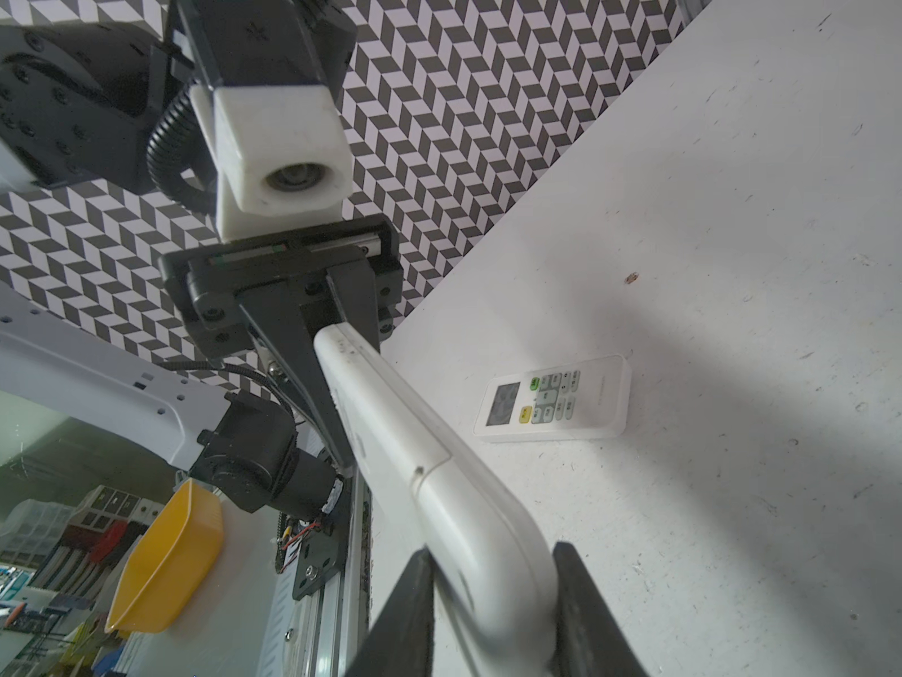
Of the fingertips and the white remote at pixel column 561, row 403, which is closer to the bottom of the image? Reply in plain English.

The fingertips are closer to the bottom edge than the white remote at pixel column 561, row 403.

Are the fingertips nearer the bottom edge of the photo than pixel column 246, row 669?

No.

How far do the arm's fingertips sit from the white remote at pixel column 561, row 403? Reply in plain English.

I estimate 0.188 m.

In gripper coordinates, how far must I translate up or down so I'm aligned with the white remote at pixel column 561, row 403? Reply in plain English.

Move the gripper 0.062 m down.

